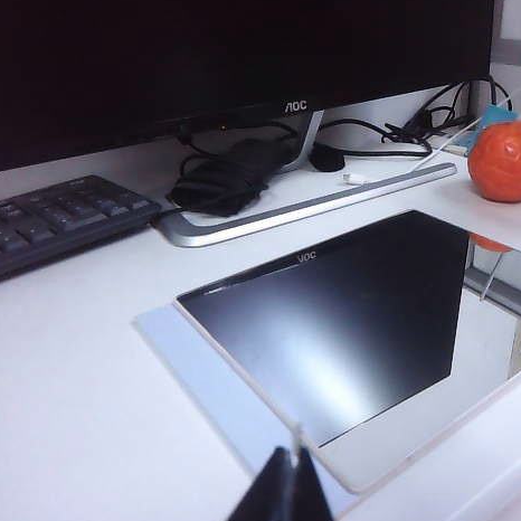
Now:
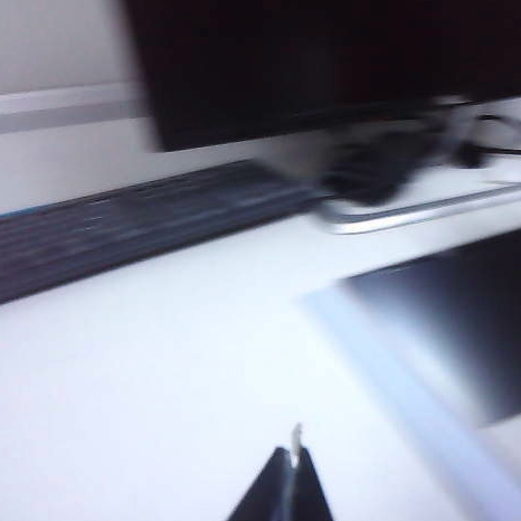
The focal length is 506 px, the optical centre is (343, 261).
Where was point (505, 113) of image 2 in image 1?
[362, 116]
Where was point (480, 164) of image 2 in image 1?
[336, 167]
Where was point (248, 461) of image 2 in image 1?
[61, 504]
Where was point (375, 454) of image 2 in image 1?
[202, 474]
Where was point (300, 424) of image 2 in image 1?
[123, 455]
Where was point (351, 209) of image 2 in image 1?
[201, 221]
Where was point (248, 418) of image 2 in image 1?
[66, 458]
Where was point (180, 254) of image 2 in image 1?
[4, 285]
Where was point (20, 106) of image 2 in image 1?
out of view
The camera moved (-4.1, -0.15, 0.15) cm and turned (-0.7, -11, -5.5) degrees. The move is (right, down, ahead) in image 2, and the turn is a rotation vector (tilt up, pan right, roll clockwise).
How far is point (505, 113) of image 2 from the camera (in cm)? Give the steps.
Same point in image 1: (362, 116)
Lens distortion: small
Without the rotation = (362, 116) rotated by (0.7, 11, 5.5) degrees = (476, 112)
Parallax in x = 476 - 505 = -29 px
Pixels from centre = 476 - 343 = 133 px
Depth = (focal length × move right - pixels from centre × move ahead) / parallax = (506 × (-4.1) - 133 × 0.15) / (-29) = (-2074.6 - 19.95) / (-29) = -2094.55 / (-29) = 72.2 cm
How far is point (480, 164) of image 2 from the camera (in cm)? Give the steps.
Same point in image 1: (336, 167)
Lens distortion: small
Without the rotation = (336, 167) rotated by (0.7, 11, 5.5) degrees = (444, 163)
Parallax in x = 444 - 480 = -36 px
Pixels from centre = 444 - 343 = 101 px
Depth = (focal length × move right - pixels from centre × move ahead) / parallax = (506 × (-4.1) - 101 × 0.15) / (-36) = (-2074.6 - 15.15) / (-36) = -2089.75 / (-36) = 58.0 cm
